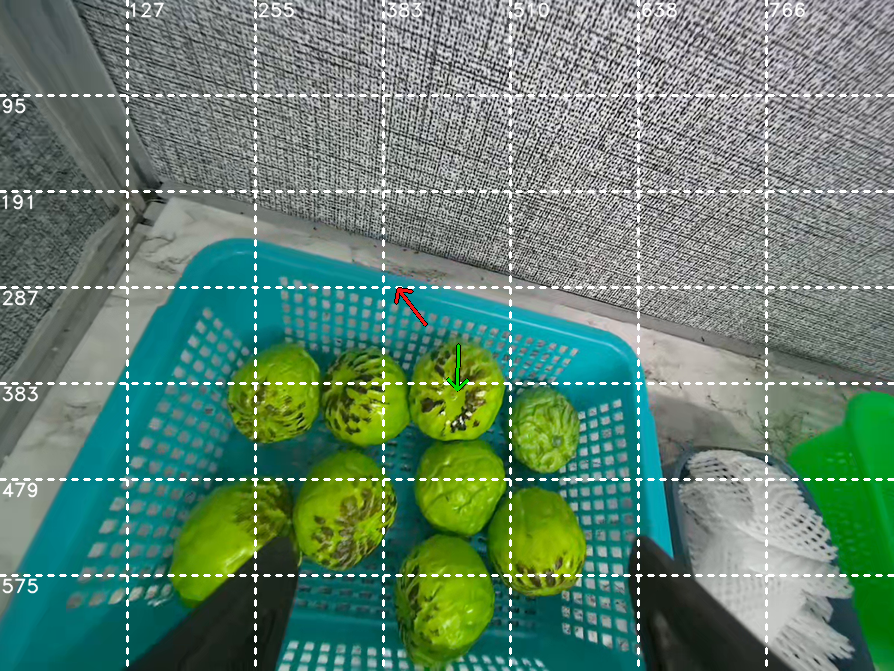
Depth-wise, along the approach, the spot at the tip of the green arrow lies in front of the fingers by 17 cm.
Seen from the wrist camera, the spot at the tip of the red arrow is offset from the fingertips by 4 cm to the left.
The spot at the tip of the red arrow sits 29 cm from the camera.
